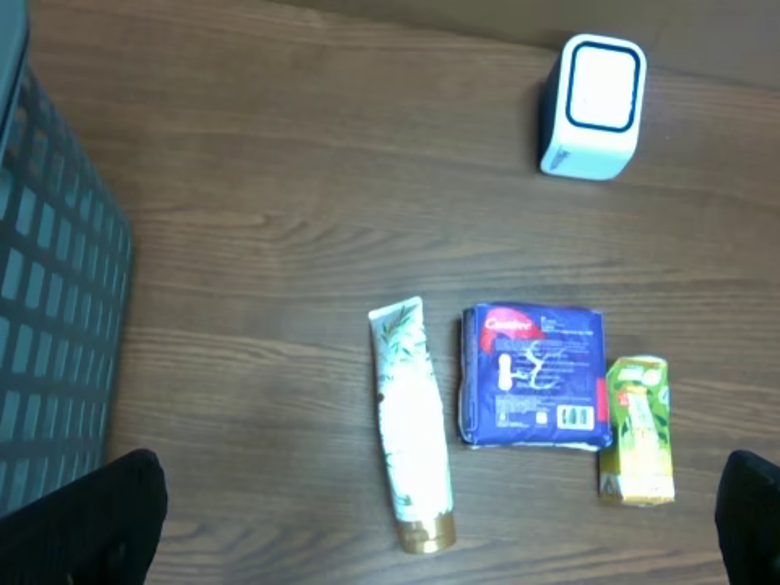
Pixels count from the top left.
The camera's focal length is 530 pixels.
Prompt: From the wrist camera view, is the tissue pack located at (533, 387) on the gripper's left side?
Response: no

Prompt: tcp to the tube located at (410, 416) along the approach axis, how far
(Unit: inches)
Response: Still 11.1 in.

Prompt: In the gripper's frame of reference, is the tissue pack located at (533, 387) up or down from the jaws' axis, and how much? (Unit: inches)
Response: It's 7.9 in down.

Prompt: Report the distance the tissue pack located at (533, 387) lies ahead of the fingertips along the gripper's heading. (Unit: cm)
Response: Approx. 30.4 cm.

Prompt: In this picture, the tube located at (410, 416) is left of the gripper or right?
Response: My answer: left.

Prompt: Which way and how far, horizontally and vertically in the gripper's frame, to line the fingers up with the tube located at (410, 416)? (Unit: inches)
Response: It's 0.8 in left and 8.5 in down in the gripper's frame.

